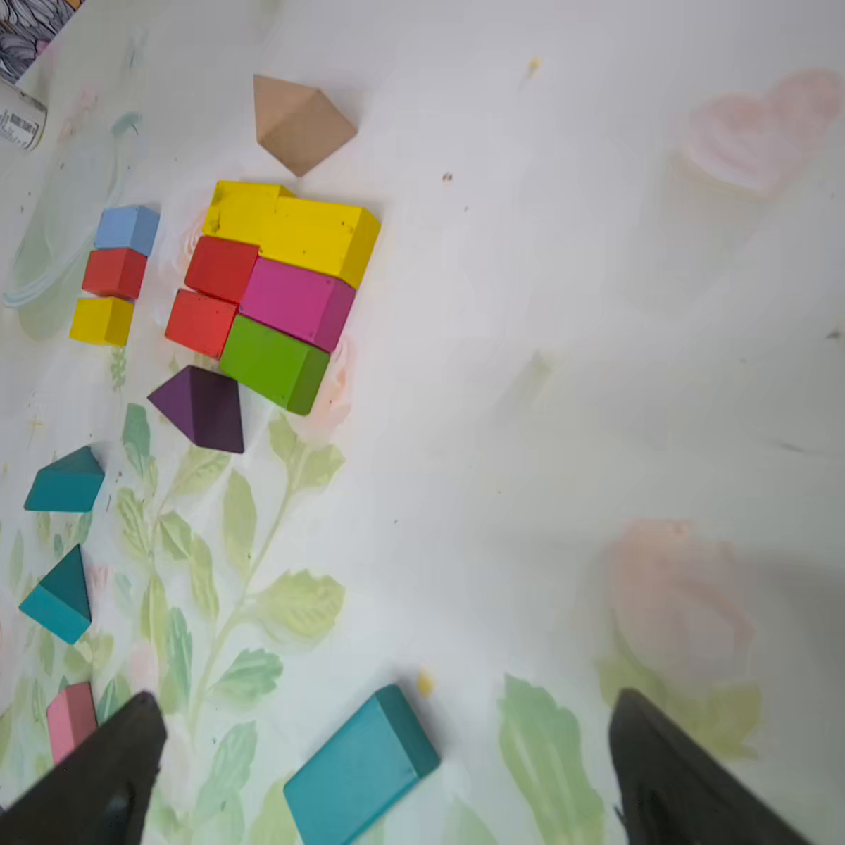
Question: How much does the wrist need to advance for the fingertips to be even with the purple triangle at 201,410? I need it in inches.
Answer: 6.3

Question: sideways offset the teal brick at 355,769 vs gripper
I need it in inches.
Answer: 0.4 left

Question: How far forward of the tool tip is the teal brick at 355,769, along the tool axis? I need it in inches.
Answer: 1.6

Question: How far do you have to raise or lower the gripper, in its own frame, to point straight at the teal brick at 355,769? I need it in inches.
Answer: 3.4 down

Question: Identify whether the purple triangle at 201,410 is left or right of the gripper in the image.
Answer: left

